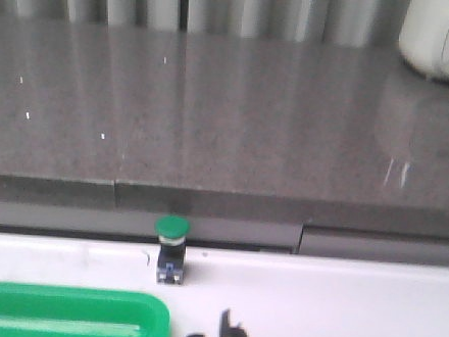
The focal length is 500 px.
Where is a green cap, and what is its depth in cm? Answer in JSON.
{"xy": [171, 227], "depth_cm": 54.1}
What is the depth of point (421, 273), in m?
0.63
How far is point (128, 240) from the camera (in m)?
0.64
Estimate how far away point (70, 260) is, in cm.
59.6
